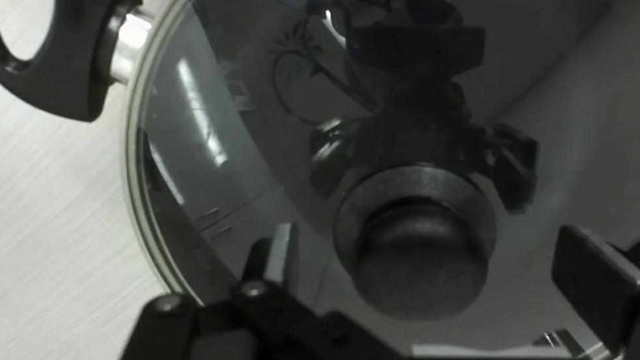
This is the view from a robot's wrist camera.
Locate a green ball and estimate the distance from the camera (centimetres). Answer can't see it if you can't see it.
can't see it
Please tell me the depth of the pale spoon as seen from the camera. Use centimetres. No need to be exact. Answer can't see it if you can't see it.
can't see it
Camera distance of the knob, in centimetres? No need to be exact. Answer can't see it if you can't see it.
16 centimeters
